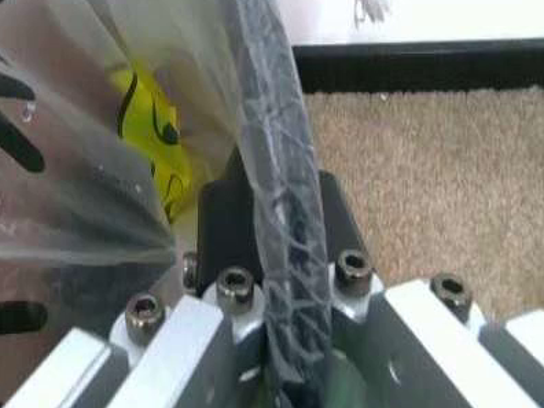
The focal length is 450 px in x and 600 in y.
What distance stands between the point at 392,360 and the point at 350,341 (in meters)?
0.011

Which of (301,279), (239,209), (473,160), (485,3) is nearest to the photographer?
(301,279)

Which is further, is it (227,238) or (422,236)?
(422,236)

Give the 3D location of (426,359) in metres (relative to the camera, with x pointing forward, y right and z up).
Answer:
(0.079, 0.025, -0.019)

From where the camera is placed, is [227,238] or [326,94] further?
[326,94]

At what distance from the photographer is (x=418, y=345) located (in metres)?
0.080

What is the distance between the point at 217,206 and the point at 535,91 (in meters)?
0.485

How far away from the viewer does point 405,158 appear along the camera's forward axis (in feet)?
1.562

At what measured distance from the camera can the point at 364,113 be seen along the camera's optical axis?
0.498 metres

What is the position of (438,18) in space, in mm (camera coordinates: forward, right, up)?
(414, 148, 125)

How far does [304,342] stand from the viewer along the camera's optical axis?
0.091m

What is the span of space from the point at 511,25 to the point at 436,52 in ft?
0.213

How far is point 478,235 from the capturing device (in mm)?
443

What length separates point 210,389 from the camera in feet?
0.268

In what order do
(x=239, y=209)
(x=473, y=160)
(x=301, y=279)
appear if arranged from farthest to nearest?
(x=473, y=160) > (x=239, y=209) > (x=301, y=279)

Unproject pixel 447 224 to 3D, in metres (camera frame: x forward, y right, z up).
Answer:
(0.447, 0.162, -0.014)

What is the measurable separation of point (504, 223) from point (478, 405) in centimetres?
42.0

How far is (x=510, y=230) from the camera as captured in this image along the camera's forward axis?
1.455 feet

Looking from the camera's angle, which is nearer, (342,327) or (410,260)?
(342,327)

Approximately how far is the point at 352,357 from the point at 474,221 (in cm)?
38.8

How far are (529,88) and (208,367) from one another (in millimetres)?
515

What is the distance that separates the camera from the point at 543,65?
45.8 centimetres

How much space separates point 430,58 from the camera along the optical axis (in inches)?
18.54
